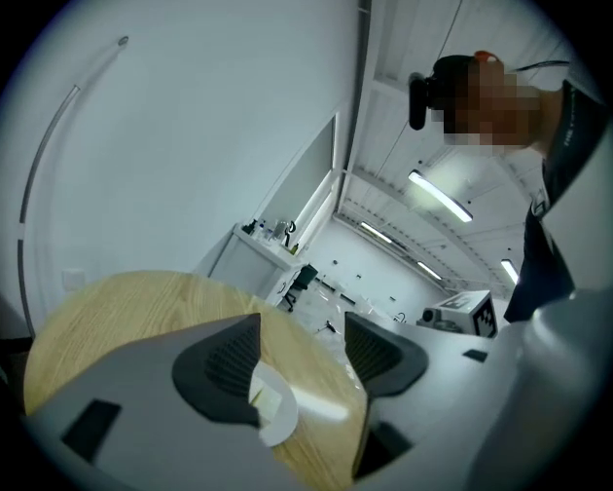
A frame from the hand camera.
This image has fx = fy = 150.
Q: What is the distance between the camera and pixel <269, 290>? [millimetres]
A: It's 912 millimetres away.
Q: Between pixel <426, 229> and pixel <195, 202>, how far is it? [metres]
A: It comes to 4.238 metres.
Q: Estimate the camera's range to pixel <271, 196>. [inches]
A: About 46.7 inches.
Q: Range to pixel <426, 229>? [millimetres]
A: Around 3003 millimetres.
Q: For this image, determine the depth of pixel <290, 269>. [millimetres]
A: About 914 millimetres.
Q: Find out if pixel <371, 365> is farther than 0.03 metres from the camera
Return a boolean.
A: True
